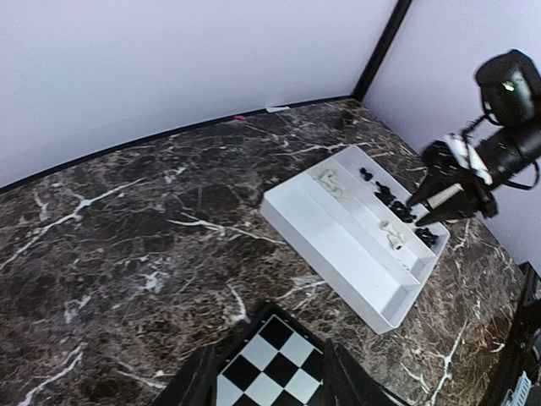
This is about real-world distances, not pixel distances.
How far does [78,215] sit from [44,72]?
21.1 cm

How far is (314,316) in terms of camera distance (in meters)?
0.356

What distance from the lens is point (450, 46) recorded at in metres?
0.573

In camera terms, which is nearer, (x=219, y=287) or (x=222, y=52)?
(x=219, y=287)

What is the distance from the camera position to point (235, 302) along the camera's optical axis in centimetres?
34.4

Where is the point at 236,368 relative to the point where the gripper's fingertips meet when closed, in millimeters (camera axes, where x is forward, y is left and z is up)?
(185, 32, -122)

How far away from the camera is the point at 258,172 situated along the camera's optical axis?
49.4cm

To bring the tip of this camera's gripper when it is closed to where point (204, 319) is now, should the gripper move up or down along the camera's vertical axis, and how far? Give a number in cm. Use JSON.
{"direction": "down", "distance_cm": 8.2}

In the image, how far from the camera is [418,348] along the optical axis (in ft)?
1.161

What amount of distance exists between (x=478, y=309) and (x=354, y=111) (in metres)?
0.579

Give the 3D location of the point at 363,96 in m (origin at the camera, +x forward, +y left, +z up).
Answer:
(0.835, -0.314, 0.340)

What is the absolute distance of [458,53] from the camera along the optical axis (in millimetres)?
564

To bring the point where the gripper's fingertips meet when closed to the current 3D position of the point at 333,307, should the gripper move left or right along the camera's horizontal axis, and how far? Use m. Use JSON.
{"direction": "right", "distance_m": 0.093}

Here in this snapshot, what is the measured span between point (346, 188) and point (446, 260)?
0.251 meters

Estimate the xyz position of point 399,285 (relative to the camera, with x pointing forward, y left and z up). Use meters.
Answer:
(0.414, -0.216, -0.129)

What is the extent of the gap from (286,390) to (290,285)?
14.2 cm

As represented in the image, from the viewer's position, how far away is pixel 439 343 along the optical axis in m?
0.364

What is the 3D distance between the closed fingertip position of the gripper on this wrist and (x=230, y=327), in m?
0.251

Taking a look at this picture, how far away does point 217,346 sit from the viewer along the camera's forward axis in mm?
304

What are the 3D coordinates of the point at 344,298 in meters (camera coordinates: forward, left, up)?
(0.375, -0.112, -0.129)

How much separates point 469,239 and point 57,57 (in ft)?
2.743

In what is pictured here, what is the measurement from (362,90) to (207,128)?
1.788ft

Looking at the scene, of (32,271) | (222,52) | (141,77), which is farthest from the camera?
(222,52)

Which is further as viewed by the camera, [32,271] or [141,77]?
[141,77]

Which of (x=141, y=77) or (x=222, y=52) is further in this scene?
(x=222, y=52)

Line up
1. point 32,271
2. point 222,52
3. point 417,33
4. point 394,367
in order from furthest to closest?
point 417,33
point 222,52
point 394,367
point 32,271

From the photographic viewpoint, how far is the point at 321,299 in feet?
1.229
